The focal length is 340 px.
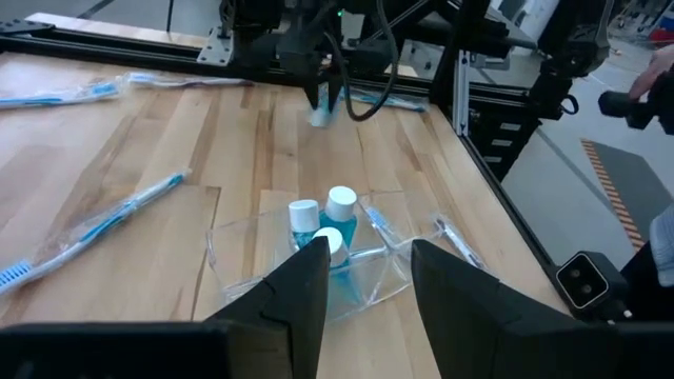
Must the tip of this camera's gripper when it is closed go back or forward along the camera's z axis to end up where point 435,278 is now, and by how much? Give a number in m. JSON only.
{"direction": "back", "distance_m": 0.024}

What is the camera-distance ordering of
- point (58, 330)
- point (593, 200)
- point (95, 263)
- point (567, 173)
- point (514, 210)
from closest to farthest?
point (58, 330) → point (95, 263) → point (514, 210) → point (593, 200) → point (567, 173)

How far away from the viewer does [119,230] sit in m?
0.321

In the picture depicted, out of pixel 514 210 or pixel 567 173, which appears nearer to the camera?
pixel 514 210

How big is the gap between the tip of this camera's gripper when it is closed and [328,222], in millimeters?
155

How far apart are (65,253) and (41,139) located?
0.633 ft

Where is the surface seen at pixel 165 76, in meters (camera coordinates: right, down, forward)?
(-0.280, -0.187, 0.544)

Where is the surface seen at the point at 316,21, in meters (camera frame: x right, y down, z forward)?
(-0.028, -0.200, 0.397)

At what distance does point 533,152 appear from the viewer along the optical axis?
7.458ft

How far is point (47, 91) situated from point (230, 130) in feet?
0.832

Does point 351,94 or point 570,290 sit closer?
point 570,290

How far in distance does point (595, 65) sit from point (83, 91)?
0.831m

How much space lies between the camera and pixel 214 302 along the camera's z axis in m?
0.285

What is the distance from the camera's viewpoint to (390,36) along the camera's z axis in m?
0.405

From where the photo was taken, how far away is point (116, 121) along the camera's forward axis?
1.451 ft

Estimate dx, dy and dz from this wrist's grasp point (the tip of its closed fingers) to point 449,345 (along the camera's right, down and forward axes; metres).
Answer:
(0.015, 0.017, -0.031)

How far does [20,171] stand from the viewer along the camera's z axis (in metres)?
0.352

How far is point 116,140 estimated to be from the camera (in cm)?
41.4

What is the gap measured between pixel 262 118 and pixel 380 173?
0.646 ft

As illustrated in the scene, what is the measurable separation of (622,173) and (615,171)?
0.056m

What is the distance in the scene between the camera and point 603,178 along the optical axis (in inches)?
85.79

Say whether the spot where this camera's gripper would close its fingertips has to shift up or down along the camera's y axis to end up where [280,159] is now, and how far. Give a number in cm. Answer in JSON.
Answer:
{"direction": "up", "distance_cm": 6.2}

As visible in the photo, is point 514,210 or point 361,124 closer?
point 514,210

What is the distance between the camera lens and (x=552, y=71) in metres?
0.651

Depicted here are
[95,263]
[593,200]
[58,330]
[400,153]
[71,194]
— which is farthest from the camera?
[593,200]

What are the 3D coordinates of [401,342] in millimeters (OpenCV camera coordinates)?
(52, 128, 289)

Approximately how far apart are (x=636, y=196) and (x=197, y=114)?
2.586 metres
